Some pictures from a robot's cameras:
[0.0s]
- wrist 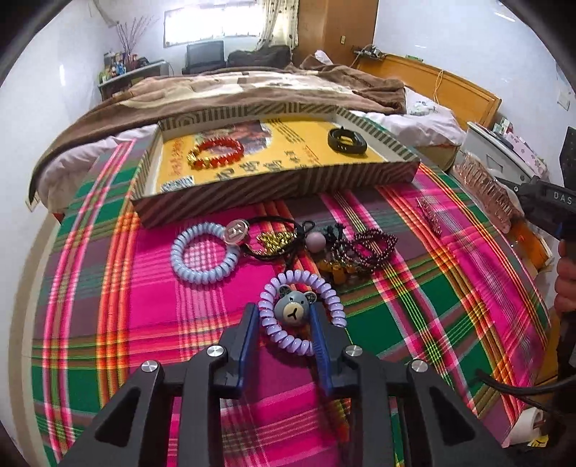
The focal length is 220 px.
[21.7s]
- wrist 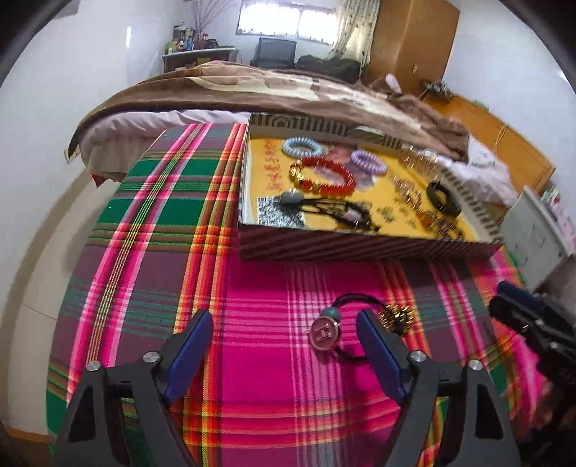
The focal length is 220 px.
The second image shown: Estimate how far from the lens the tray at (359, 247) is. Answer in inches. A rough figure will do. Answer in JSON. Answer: {"value_in": 6}
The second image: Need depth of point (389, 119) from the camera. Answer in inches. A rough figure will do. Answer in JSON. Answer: {"value_in": 31}
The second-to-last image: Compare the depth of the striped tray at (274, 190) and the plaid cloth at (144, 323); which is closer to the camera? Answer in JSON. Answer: {"value": "plaid cloth"}
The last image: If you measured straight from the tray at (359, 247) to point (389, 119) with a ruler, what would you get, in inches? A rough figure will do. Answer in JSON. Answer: {"value_in": 37}
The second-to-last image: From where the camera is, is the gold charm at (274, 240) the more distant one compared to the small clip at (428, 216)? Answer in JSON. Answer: {"value": false}
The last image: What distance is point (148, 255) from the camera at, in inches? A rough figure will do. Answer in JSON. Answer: {"value_in": 6}
